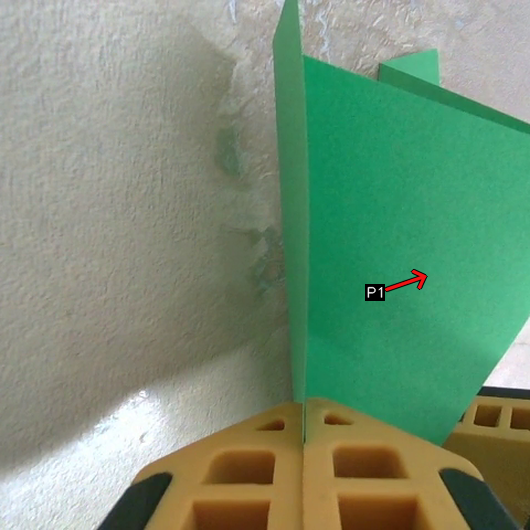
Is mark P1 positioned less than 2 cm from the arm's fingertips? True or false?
false
